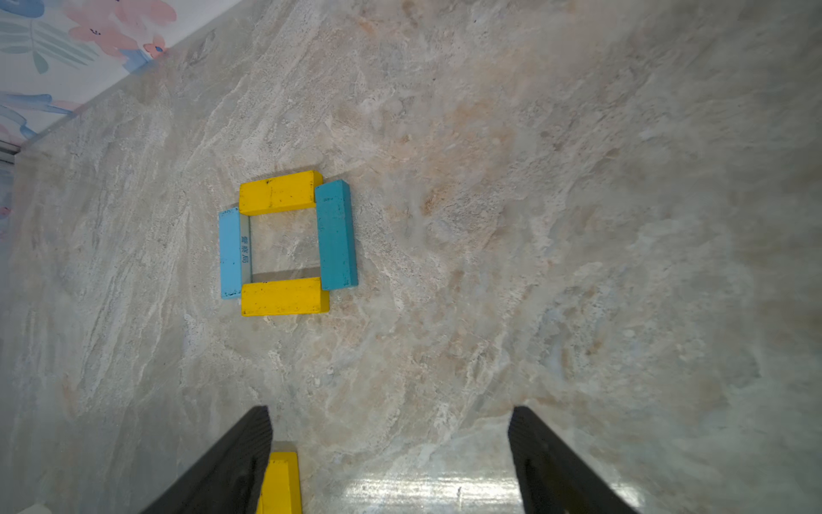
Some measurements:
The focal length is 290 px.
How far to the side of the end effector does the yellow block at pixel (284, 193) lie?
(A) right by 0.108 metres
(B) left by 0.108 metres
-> B
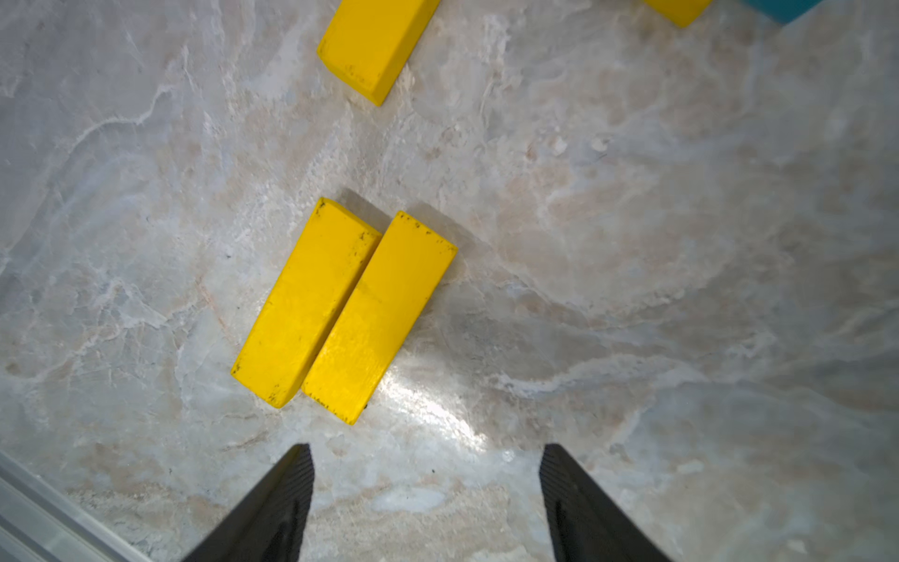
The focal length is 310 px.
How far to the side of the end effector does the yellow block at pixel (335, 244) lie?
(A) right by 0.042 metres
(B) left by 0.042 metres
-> B
